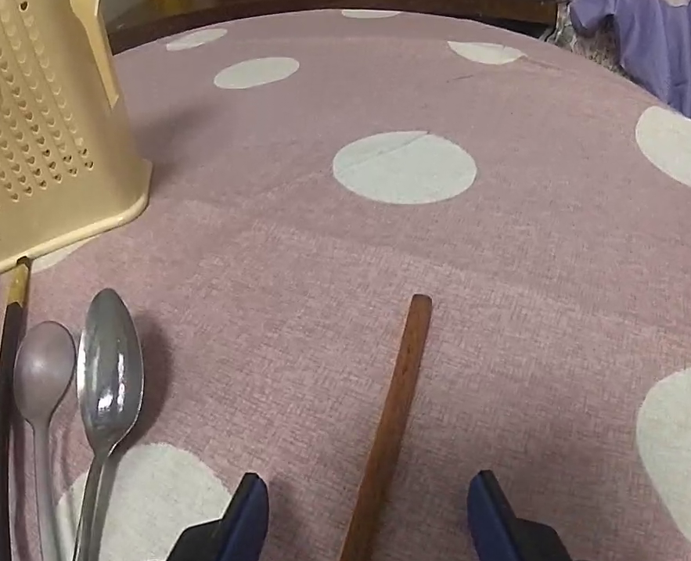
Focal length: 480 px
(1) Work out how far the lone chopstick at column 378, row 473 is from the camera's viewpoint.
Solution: Roughly 12.2 cm.
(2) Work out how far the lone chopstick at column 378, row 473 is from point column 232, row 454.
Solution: Roughly 4.4 cm.
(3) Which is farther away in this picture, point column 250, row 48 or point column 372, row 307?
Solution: Point column 250, row 48.
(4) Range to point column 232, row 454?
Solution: Roughly 13.2 cm.
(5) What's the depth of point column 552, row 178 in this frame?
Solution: Roughly 21.6 cm.
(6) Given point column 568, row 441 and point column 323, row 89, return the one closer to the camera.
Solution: Point column 568, row 441.
